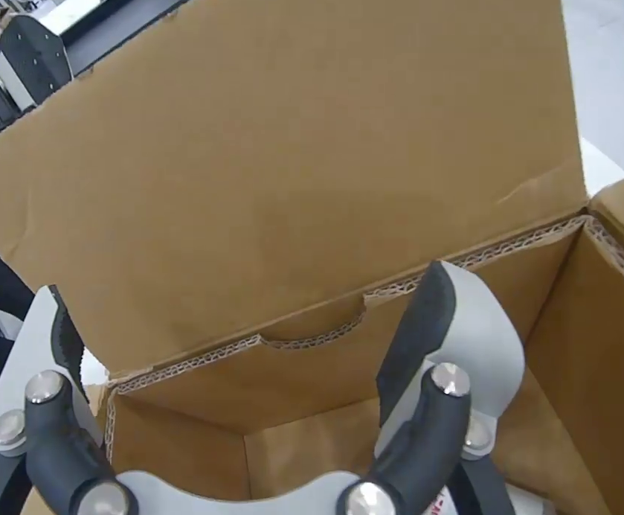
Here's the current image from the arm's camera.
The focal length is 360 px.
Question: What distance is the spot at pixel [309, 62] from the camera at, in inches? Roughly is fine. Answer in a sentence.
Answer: The estimated depth of the spot at pixel [309, 62] from the camera is 5 inches.

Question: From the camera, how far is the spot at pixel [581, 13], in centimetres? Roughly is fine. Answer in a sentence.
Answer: The spot at pixel [581, 13] appears at a camera distance of 126 centimetres.

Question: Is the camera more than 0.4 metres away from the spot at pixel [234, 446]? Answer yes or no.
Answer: No

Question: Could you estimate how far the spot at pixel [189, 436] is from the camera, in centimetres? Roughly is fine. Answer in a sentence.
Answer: In camera coordinates, the spot at pixel [189, 436] has a depth of 23 centimetres.

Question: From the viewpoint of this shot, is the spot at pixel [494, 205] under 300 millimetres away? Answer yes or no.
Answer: Yes

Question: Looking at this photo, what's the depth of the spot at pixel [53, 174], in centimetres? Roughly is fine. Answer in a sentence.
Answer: Seen from the camera, the spot at pixel [53, 174] lies at a depth of 12 centimetres.

